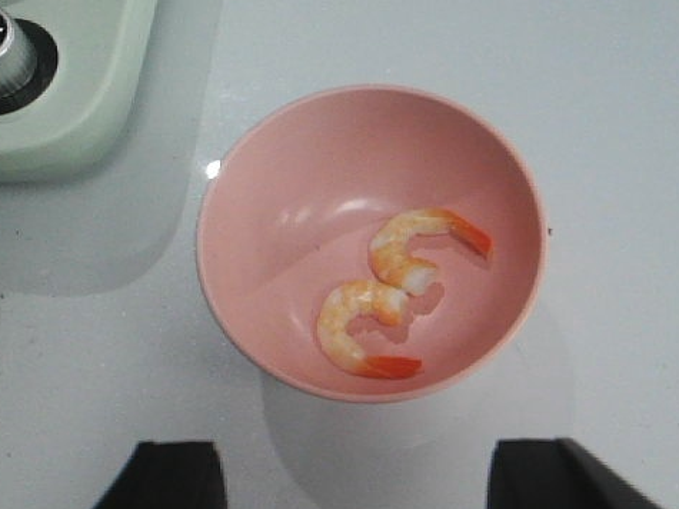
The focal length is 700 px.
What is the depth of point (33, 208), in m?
0.356
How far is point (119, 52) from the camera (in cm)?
31.2
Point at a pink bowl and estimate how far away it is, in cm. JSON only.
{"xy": [349, 156], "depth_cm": 32.0}
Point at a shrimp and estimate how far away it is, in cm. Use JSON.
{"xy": [362, 298], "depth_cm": 31.4}
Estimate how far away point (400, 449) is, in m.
0.305
